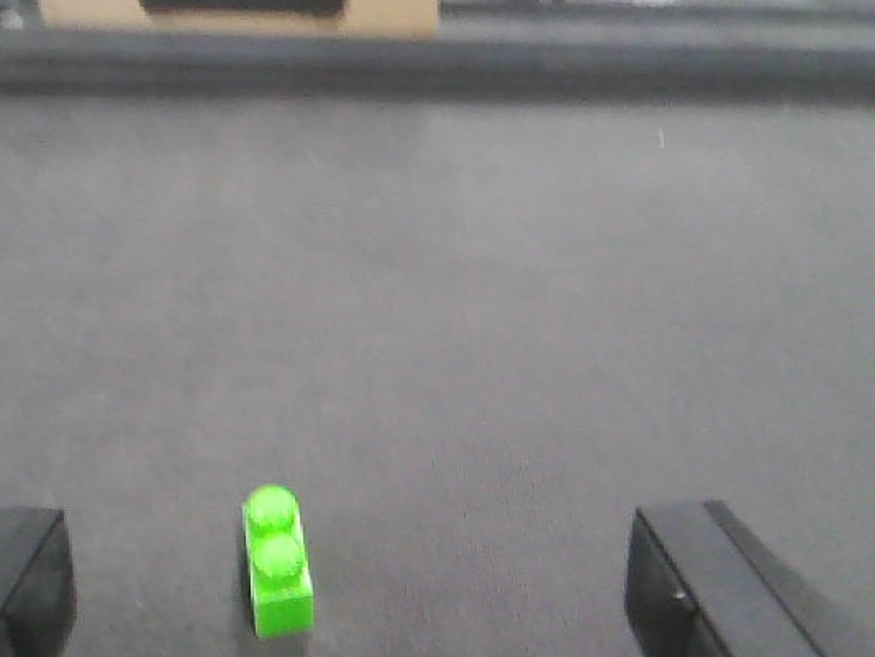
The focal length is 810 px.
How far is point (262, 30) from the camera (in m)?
1.000
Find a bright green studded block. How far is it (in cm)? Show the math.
Position in the image: (276, 552)
Endpoints: (270, 485), (286, 633)
Span in pixels = sqrt((286 - 270)^2 + (633 - 485)^2) = 149 px
Real span: about 7.8 cm
Depth = focal length * real span / span in pixels = 810 * 7.8 / 149 = 42.4 cm
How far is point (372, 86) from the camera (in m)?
1.041
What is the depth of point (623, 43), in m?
1.014
